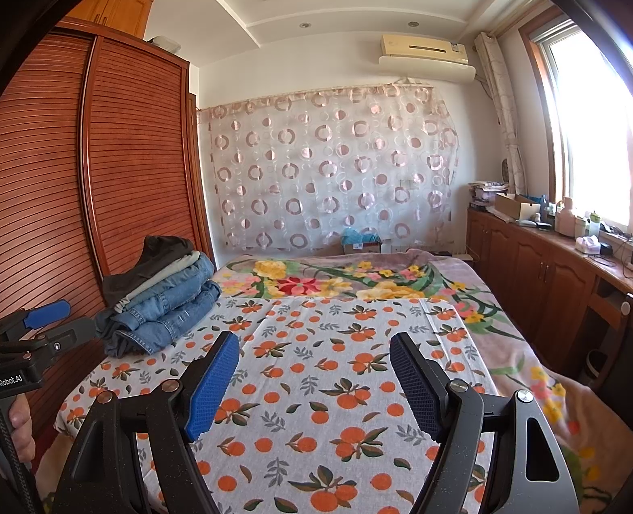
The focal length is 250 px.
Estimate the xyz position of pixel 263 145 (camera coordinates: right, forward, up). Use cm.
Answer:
(-46.7, 202.4, 100.0)

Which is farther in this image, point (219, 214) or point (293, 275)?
point (219, 214)

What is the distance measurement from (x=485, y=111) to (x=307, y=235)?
7.223 feet

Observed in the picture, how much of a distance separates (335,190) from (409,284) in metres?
1.244

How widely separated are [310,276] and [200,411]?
48.27 inches

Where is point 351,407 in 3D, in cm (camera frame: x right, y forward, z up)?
(4.5, 26.8, -18.8)

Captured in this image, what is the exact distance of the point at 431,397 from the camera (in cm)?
7.2

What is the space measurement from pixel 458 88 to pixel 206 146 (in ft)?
8.080

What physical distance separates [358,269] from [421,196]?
1165mm

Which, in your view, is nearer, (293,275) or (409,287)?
(409,287)

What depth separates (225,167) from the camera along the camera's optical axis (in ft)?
6.906

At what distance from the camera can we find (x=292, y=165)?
207.4 centimetres

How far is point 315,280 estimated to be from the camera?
4.079 ft

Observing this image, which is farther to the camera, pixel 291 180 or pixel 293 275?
pixel 291 180

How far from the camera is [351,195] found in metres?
2.123

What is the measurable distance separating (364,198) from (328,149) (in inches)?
21.09

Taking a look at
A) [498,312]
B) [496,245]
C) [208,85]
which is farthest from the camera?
[208,85]

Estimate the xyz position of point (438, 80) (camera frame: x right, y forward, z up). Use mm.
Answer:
(1120, 1669, 1656)

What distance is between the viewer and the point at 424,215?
2088 mm

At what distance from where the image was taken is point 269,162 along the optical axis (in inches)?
81.68

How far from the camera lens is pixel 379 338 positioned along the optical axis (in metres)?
0.397

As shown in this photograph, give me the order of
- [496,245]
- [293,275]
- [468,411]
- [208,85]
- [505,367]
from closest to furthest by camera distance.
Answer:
[468,411] → [505,367] → [293,275] → [496,245] → [208,85]

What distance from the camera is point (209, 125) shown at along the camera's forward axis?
6.465ft
